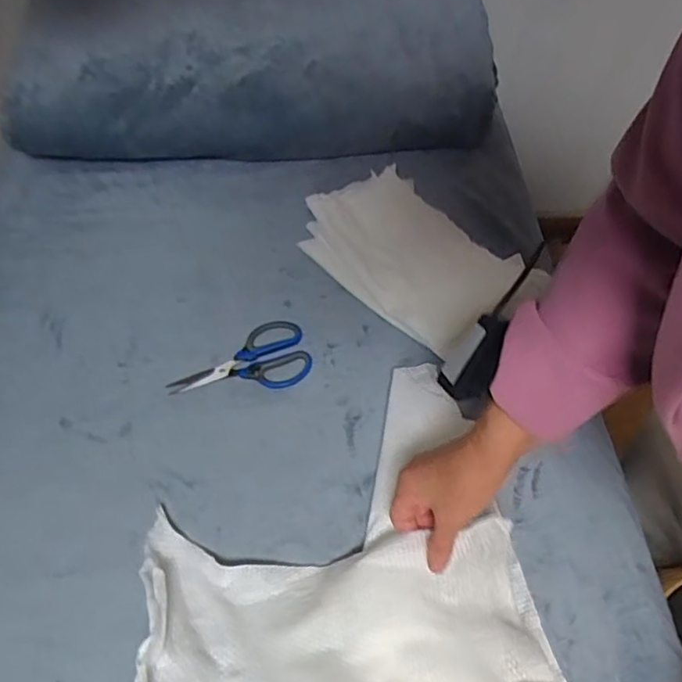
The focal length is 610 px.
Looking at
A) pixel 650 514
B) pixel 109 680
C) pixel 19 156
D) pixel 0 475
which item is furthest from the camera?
pixel 19 156

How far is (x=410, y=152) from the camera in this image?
790 millimetres

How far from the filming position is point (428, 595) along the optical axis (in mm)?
490

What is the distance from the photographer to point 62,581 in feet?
1.731

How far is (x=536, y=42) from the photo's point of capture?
120.3 centimetres

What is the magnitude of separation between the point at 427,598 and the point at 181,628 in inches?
7.84

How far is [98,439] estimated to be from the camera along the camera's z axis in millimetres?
598

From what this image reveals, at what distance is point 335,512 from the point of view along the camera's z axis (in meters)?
0.568

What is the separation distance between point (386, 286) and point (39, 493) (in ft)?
1.290

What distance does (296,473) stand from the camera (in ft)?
1.931

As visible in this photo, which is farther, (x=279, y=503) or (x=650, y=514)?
(x=650, y=514)

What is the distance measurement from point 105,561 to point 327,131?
20.97 inches

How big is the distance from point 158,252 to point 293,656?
1.481 ft

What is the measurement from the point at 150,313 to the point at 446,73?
1.521 feet

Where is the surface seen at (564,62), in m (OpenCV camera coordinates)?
(0.470, -0.584, 1.251)

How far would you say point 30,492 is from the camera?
0.564 metres

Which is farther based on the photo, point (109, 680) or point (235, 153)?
point (235, 153)

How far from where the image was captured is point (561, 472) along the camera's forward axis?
0.576m

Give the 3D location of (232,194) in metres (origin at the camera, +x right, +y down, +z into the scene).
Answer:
(-0.132, -0.181, 0.765)

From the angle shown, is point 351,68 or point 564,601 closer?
point 564,601

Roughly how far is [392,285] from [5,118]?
17.88 inches

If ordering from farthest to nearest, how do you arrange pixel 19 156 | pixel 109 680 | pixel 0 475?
pixel 19 156 > pixel 0 475 > pixel 109 680

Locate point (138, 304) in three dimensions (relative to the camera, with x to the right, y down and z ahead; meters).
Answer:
(-0.216, -0.039, 0.671)
